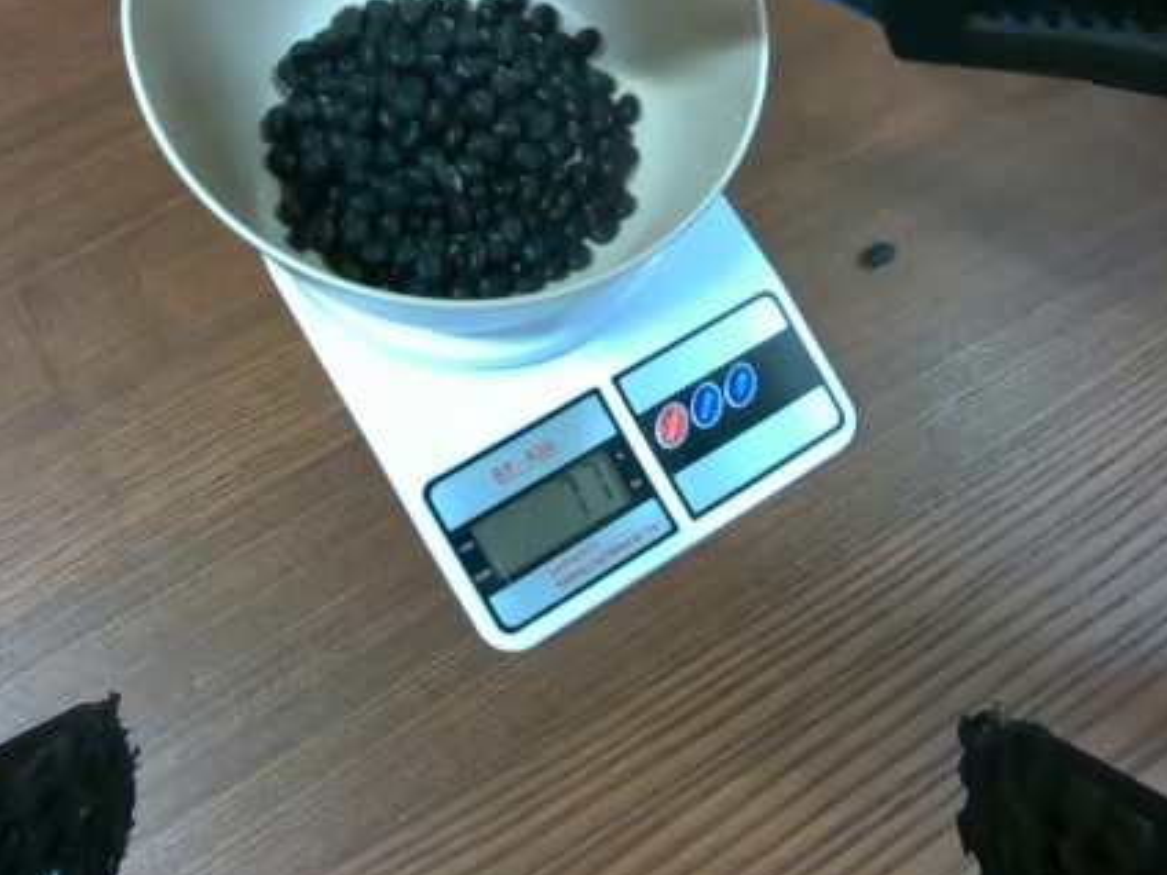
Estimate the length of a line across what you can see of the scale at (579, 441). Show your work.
Actual size ≈ 15.1 cm
Opposite edges: (383, 465), (759, 247)
Size in pixels = √((759 - 383)² + (465 - 247)²) = 435 px
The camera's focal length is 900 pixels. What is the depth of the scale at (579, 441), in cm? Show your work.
Depth = focal length · actual size / size in pixels = 900 · 15.1 / 435 = 31.2 cm
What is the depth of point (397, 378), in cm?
29.0
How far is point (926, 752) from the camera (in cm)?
31.1
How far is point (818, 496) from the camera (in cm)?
32.5
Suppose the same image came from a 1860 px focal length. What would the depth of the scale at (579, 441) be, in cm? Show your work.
Depth = focal length · actual size / size in pixels = 1860 · 15.1 / 435 = 64.6 cm
